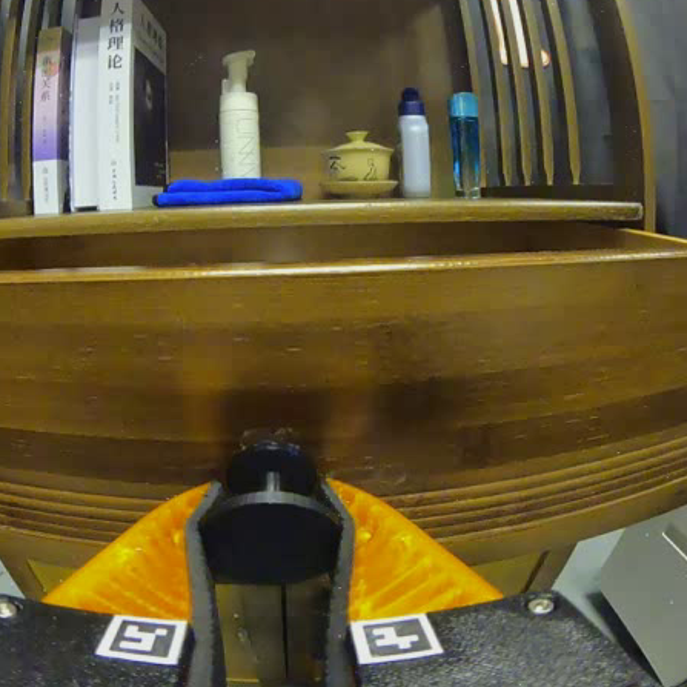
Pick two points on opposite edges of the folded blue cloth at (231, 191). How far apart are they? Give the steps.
True size ≈ 14.0 cm
Endpoints: (160, 194), (301, 190)
Size in pixels = √((301 - 160)² + (194 - 190)²) = 141 px
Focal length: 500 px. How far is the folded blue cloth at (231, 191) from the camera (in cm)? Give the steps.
Depth = focal length × true size / size in pixels = 500 × 14.0 / 141 = 49.6 cm
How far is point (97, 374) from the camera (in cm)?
15.2
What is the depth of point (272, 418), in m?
0.152
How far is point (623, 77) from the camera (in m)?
0.269
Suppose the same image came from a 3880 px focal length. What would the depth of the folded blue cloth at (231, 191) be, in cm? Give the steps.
Depth = focal length × true size / size in pixels = 3880 × 14.0 / 141 = 385.2 cm
